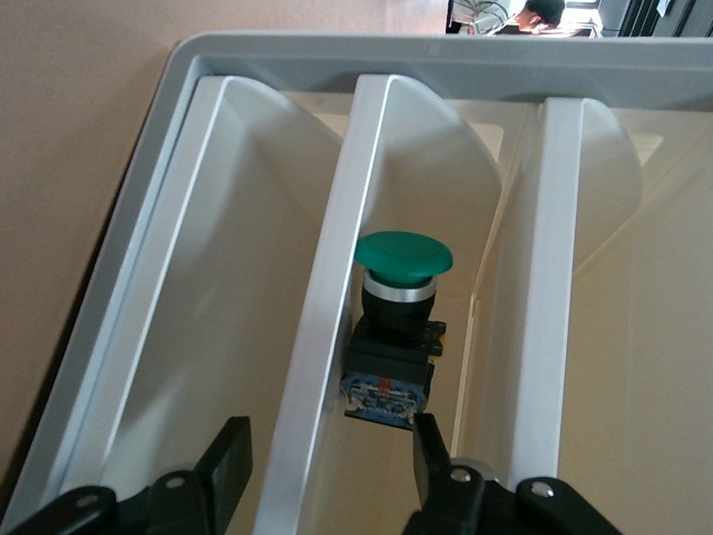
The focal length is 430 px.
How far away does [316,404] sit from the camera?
126mm

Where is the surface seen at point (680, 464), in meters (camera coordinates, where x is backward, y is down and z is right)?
(-0.162, 0.073, 0.121)

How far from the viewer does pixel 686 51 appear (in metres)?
0.137

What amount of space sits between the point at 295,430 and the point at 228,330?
8.3 centimetres

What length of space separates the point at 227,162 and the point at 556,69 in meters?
0.127

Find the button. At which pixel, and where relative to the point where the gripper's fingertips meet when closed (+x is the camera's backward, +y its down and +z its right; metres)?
[393,336], offset (-0.001, -0.038, 0.023)

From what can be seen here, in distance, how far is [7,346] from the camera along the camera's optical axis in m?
0.128

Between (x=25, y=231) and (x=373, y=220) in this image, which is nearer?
(x=25, y=231)

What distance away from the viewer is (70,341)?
0.139 metres

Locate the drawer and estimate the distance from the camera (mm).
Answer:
(334, 224), 142 mm

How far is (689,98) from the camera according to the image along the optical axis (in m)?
0.149

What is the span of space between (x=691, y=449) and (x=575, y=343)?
8.6cm

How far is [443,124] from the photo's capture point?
0.171m

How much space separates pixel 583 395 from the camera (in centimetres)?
22.6

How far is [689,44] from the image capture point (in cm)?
13.6

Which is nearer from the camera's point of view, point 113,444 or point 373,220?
point 113,444

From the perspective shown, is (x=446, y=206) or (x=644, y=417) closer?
(x=644, y=417)

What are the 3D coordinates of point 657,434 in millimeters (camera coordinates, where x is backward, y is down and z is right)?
(-175, 66, 122)

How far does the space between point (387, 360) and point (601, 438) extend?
4.98 inches
